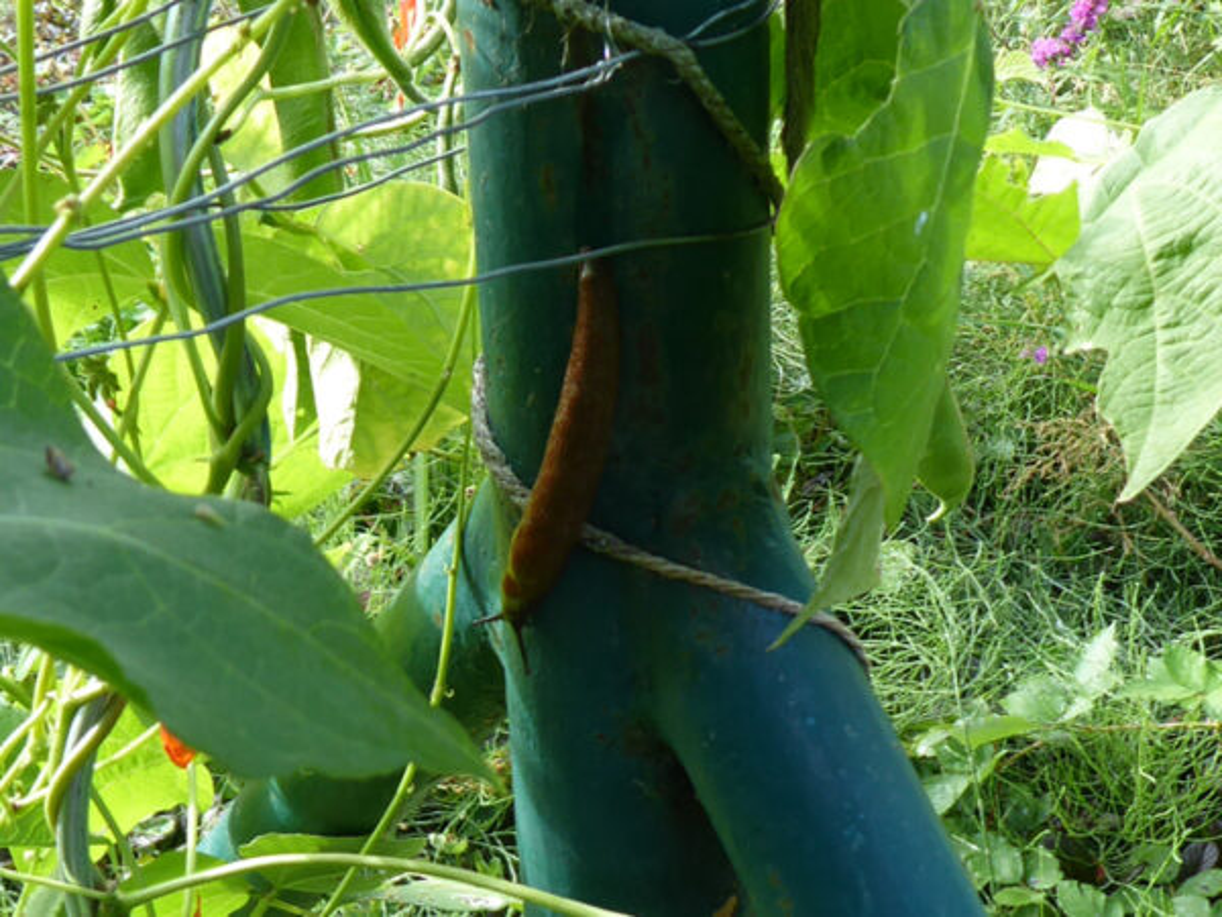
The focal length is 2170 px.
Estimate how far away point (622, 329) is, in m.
0.58
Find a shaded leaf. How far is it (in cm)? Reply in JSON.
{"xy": [324, 871], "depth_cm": 72.7}
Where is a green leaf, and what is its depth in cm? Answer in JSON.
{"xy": [373, 316], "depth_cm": 65.8}
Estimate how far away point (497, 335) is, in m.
0.60
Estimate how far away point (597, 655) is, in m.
0.60
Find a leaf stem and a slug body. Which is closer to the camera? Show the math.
Leaf stem: pixel (416, 426), depth ≈ 67.1 cm
Slug body: pixel (567, 453), depth ≈ 58.4 cm
Comparison: 58.4 < 67.1
Answer: slug body
